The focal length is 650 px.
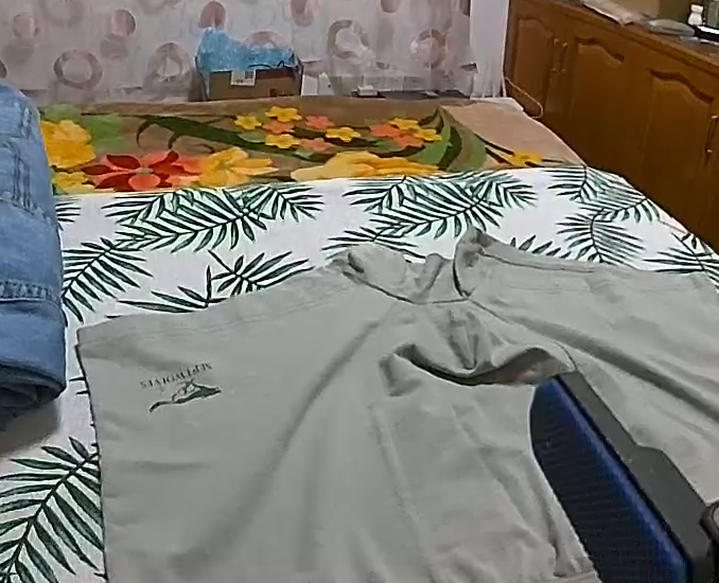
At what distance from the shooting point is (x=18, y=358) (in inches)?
11.63

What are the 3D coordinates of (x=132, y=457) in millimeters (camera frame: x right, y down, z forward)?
(-113, 87, 315)

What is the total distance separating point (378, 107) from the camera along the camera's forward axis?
5.470 ft

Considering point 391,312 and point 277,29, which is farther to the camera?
point 277,29

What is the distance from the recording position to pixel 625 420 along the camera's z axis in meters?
0.364

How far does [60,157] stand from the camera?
1.238m

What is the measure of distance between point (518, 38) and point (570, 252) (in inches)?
83.47

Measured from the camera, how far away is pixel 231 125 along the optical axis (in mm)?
1458

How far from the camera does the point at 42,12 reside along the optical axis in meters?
1.897

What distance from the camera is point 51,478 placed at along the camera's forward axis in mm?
296

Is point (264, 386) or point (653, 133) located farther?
point (653, 133)

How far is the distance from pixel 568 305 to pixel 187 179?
91.8 centimetres

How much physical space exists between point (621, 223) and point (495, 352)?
0.268m

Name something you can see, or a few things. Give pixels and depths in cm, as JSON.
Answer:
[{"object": "grey-green pants", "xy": [380, 464], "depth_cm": 33.2}, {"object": "bed", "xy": [19, 560], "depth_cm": 25.5}, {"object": "floral blanket", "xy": [274, 146], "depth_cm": 137.6}]

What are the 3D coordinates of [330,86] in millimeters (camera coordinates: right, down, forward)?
(-98, -748, 2332)

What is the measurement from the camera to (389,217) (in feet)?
1.834

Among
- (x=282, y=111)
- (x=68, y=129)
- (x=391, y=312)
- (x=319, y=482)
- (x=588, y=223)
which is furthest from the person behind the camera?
(x=282, y=111)

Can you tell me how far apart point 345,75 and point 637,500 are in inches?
94.01
